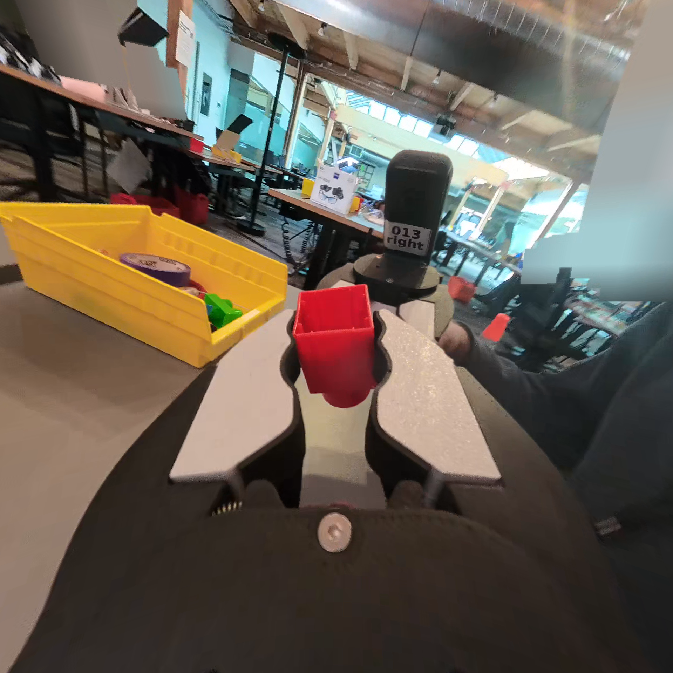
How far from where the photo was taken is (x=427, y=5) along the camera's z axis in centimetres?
296.5

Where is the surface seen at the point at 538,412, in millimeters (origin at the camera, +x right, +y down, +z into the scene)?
(243, 91, 340)

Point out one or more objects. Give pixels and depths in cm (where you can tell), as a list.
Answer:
- purple tape roll (156, 267)
- green block (220, 309): 42.1 cm

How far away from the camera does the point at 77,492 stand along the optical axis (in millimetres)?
208

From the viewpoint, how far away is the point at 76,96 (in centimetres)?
148.9

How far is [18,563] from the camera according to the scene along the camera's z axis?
170 mm

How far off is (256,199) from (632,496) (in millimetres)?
4053

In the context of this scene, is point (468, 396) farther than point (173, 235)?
No

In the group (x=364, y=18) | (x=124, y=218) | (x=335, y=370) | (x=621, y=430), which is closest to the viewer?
(x=335, y=370)

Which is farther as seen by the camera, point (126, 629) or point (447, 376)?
point (447, 376)

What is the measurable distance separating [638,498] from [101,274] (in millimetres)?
528

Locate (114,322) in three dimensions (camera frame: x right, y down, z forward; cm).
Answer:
(-27.9, -1.7, 35.5)

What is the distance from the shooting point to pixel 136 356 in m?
0.337

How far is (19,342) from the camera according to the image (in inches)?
11.76

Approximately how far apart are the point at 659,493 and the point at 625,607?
0.076m

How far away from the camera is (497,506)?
0.056m

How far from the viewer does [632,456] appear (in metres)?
0.220

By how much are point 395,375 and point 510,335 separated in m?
2.760
